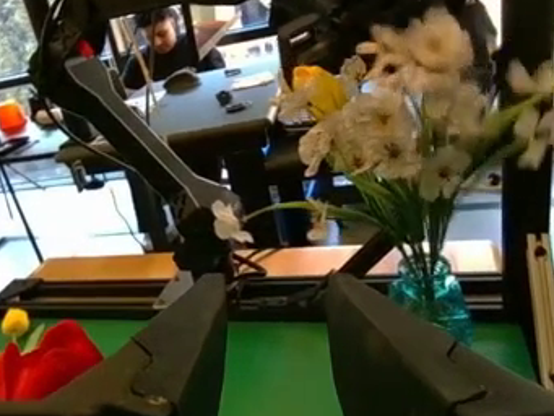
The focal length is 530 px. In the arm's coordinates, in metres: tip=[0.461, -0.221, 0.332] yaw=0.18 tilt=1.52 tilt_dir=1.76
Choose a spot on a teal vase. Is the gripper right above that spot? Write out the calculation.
Teal vase: at (431, 288)
Going straight down, the gripper lands: below the image
Offset right in the image ≈ 0.134 m
Offset up in the image ≈ 0.327 m
Image right, in the arm's axes = (cos(yaw), sin(yaw)) = (cos(0.18), sin(0.18)) = (0.984, 0.179)
Image up, in the arm's axes = (-sin(yaw), cos(yaw)) = (-0.179, 0.984)
Move = offset right × image right + offset up × image up = 0.134 × (0.984, 0.179) + 0.327 × (-0.179, 0.984) = (0.073, 0.346) m
New position = tip + move = (0.461, -0.221) + (0.073, 0.346) = (0.534, 0.125) m
Distance to move = √(0.073² + 0.346²) = 0.354 m
Lined up (within 0.02 m)? 0.354 ≥ 0.02, so no
